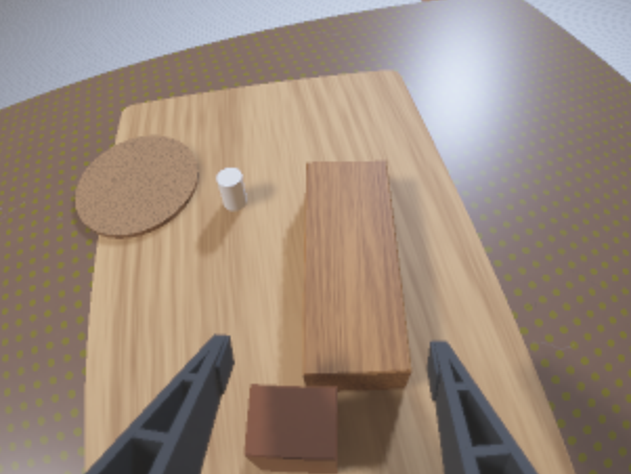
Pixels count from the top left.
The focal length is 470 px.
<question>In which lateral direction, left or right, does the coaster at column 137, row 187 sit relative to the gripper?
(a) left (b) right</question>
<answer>(a)</answer>
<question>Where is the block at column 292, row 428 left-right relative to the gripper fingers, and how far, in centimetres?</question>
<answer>Left: 1.5cm.</answer>
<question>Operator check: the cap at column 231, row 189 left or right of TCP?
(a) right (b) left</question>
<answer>(b)</answer>
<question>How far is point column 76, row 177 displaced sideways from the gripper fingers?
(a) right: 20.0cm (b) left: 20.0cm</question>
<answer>(b)</answer>
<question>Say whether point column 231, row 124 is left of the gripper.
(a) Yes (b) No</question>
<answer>(a)</answer>
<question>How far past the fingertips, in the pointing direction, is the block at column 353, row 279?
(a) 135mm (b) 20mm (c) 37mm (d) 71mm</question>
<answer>(d)</answer>
